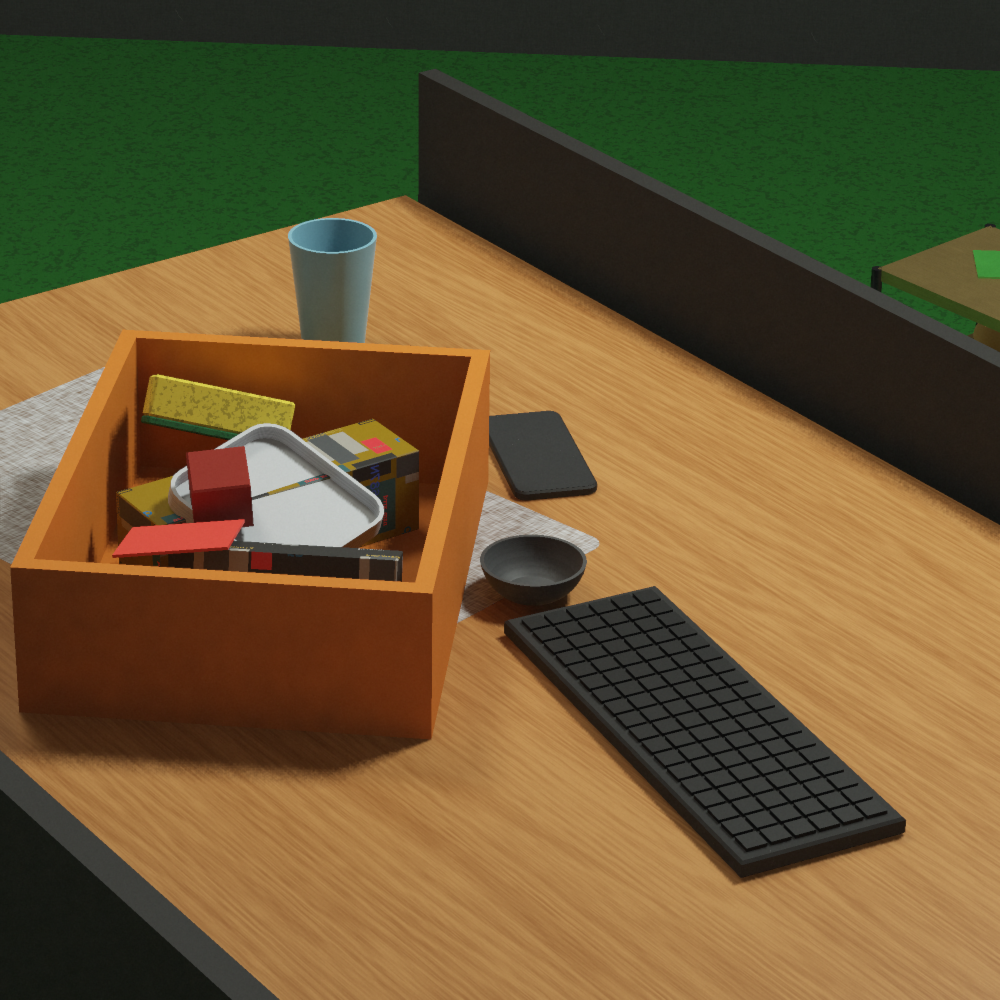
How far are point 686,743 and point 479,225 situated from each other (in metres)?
0.986

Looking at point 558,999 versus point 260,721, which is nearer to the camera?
point 558,999

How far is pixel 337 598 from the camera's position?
233.3 cm

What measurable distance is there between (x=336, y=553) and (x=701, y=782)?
323 mm

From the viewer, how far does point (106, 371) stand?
2630 mm

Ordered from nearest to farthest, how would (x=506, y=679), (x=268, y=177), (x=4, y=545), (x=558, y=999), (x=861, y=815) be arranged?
(x=558, y=999) < (x=861, y=815) < (x=506, y=679) < (x=4, y=545) < (x=268, y=177)

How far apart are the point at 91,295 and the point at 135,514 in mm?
563

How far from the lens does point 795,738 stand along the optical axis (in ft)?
7.731

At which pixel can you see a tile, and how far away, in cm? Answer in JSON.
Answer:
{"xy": [179, 538], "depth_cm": 242.7}

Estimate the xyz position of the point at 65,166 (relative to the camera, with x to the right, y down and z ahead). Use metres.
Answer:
(-0.743, -0.570, 5.687)

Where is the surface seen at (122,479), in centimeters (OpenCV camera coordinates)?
(-30.3, -1.6, 266.5)

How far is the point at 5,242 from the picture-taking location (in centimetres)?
539.8

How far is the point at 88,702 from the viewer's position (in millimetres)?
2394

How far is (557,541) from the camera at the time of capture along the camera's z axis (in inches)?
101.72

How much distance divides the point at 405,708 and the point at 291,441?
0.307 meters

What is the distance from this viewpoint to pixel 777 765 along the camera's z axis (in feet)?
7.627

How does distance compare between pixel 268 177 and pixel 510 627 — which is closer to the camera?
pixel 510 627

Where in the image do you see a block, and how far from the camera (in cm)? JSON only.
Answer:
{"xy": [220, 485], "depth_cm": 247.5}

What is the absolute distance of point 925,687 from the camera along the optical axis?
8.051 feet
